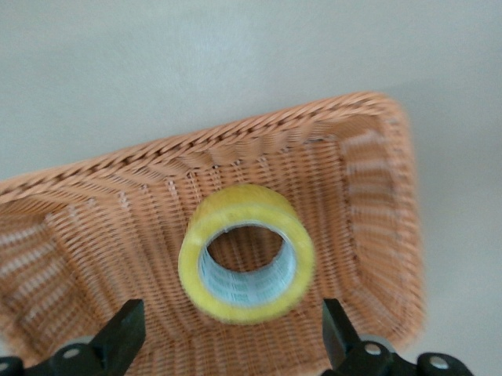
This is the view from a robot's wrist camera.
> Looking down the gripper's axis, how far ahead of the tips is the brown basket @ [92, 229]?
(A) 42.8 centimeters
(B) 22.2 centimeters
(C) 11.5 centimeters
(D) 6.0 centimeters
(C) 11.5 centimeters
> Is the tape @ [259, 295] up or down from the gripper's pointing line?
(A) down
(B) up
(A) down
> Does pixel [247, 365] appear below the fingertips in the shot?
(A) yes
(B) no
(A) yes
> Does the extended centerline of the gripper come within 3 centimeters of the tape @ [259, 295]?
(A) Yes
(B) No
(B) No
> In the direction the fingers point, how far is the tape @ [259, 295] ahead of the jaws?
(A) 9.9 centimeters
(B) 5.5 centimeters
(A) 9.9 centimeters
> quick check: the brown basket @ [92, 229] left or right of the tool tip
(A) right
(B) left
(B) left
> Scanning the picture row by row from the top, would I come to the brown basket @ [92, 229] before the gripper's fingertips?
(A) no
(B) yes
(B) yes
